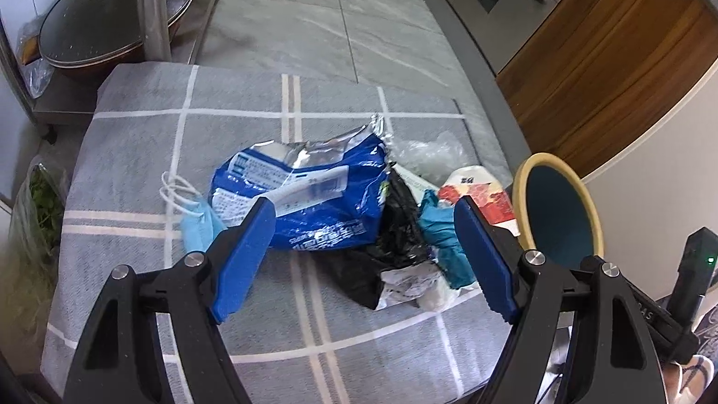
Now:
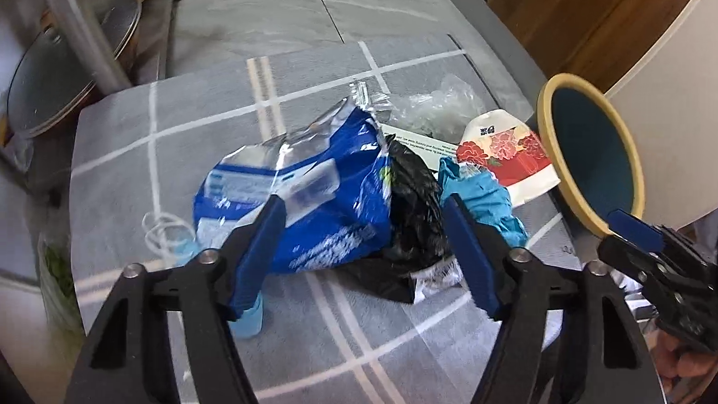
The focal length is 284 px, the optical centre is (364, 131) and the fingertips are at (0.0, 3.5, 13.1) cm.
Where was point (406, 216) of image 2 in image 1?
[391, 224]
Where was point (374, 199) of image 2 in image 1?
[372, 202]
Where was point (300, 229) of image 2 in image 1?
[305, 215]
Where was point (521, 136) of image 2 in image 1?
[494, 191]
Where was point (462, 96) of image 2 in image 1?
[453, 150]
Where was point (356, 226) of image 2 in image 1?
[350, 223]
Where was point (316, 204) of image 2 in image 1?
[322, 199]
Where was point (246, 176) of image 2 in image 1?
[267, 165]
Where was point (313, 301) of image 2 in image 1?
[290, 285]
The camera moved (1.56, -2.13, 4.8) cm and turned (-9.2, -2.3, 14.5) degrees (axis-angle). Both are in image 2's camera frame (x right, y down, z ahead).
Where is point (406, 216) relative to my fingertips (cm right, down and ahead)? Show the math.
In image 1: (391, 224)
Lens distortion: small
Without the rotation = (391, 224) rotated by (9.2, 2.3, -14.5) degrees = (417, 166)
Shift in y = 166 − 216 = -50 px
Pixels from centre = 166 − 131 = 35 px
Depth = (focal length × move down − pixels from centre × move ahead) / shift = (284 × (-2.13) − 35 × 4.8) / (-50) = (-604.92 − 168) / (-50) = -772.92 / (-50) = 15.5 cm
Right of the camera ≈ 2.4 cm
Down from the camera ≈ 4.8 cm
Offset = (right, down, depth) − fingertips = (2.4, 4.8, 15.5) − (0.0, 3.5, 13.1) = (2.4, 1.3, 2.4) cm
Between the fingers? no
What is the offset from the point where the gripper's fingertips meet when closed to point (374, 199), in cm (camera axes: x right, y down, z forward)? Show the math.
In image 1: (372, 202)
Lens distortion: small
Without the rotation = (372, 202) rotated by (9.2, 2.3, -14.5) degrees = (394, 150)
Shift in y = 150 − 199 = -49 px
Pixels from centre = 150 − 131 = 19 px
Depth = (focal length × move down − pixels from centre × move ahead) / shift = (284 × (-2.13) − 19 × 4.8) / (-49) = (-604.92 − 91.2) / (-49) = -696.12 / (-49) = 14.2 cm
Right of the camera = (x − centre x) × depth / focal length = (374 − 364) × 14.2 / 284 = 0.5 cm
Down from the camera = (y − centre y) × depth / focal length = (199 − 131) × 14.2 / 284 = 3.4 cm
Offset = (right, down, depth) − fingertips = (0.5, 3.4, 14.2) − (0.0, 3.5, 13.1) = (0.5, -0.1, 1.1) cm
Between the fingers? maybe
